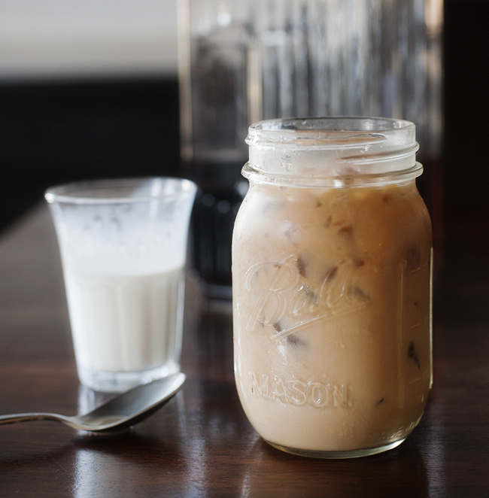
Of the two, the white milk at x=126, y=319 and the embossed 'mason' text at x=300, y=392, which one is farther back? The white milk is further.
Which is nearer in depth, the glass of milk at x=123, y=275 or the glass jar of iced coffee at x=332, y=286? The glass jar of iced coffee, by the look of it.
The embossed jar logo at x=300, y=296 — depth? Roughly 39.0 cm from the viewpoint.
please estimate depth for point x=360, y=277 It's about 38.5 cm away.
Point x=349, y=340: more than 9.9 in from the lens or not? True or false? True
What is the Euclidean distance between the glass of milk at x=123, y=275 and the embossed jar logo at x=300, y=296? About 11.9 cm apart.
